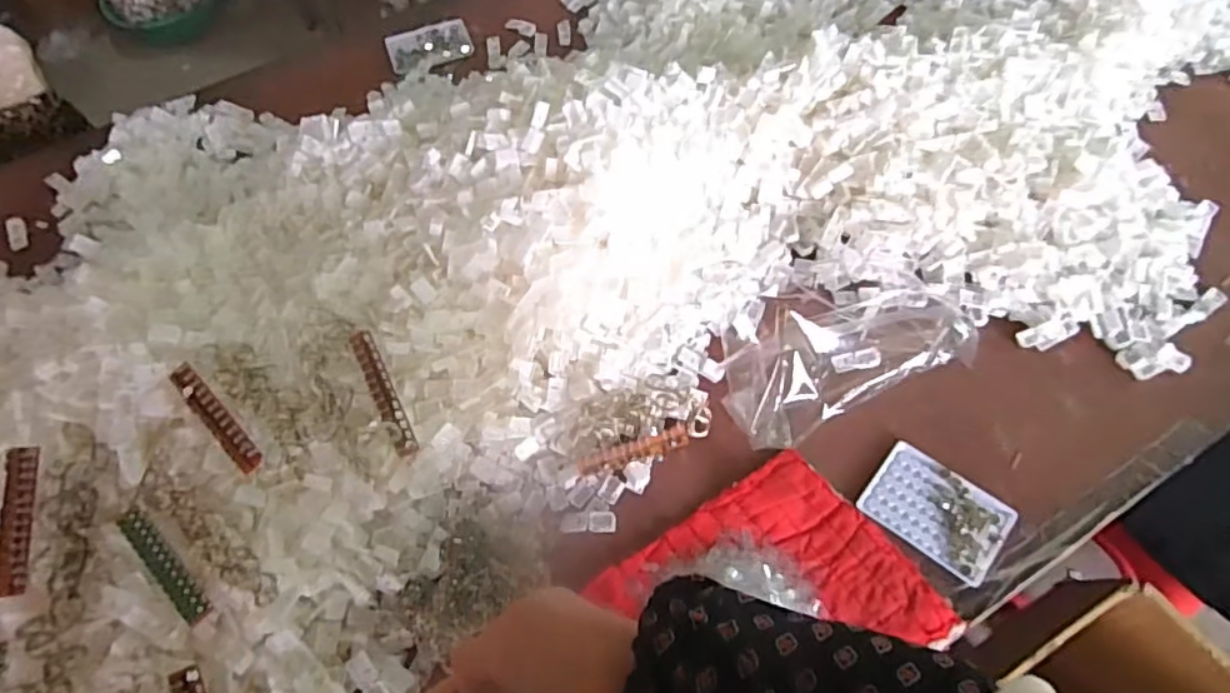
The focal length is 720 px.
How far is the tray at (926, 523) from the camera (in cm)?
72.7
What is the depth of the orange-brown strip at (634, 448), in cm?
75.6
